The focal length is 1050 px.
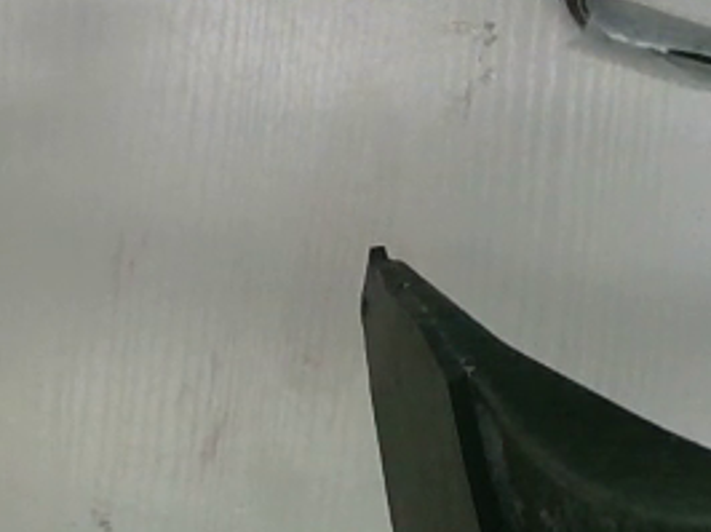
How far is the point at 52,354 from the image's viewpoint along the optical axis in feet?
1.10

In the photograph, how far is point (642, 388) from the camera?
0.958 ft

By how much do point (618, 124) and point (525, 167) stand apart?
2.6cm

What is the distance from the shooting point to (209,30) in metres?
0.31

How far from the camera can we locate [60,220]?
12.97 inches

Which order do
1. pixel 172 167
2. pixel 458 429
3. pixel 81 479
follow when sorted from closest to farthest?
pixel 458 429 < pixel 172 167 < pixel 81 479

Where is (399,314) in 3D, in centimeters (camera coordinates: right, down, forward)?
(0.5, 0.5, 12.6)

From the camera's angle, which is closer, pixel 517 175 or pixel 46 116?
pixel 517 175

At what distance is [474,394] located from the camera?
0.10 meters

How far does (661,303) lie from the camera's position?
28.8 cm

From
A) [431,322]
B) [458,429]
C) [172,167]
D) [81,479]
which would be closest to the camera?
[458,429]

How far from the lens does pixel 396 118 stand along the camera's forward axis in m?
0.30

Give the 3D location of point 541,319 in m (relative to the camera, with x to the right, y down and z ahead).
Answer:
(0.049, 0.014, 0.296)

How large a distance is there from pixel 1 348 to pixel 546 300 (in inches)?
6.89

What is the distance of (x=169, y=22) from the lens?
31.1 centimetres

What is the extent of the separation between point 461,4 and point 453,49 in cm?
1.3

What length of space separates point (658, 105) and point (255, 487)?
0.522 ft

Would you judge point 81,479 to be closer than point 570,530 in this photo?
No

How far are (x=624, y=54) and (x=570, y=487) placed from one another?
22.4 cm

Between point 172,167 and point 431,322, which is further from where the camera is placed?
point 172,167

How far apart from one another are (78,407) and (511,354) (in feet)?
0.82

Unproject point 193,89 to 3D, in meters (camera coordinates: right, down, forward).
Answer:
(-0.049, -0.053, 0.313)

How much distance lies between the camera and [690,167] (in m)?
0.28
